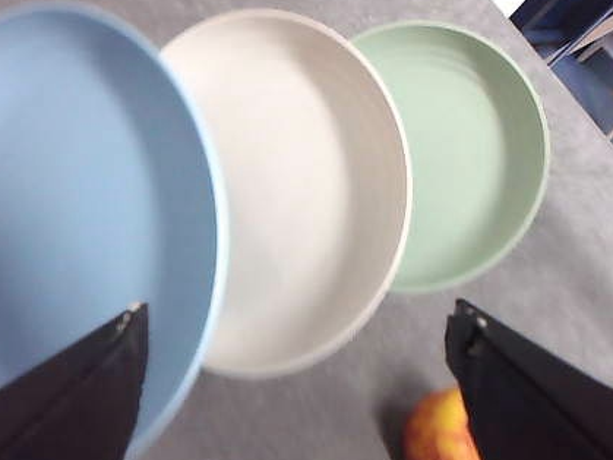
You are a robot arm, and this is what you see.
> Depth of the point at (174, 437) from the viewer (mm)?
Roughly 380 mm from the viewpoint.
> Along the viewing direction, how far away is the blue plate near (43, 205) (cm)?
Roughly 31.2 cm from the viewpoint.
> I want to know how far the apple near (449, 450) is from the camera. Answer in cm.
Approximately 40.8 cm.
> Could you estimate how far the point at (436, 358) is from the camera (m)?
It's about 0.531 m away.
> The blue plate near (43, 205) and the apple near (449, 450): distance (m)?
That's roughly 0.271 m.
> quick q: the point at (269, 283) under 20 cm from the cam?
no
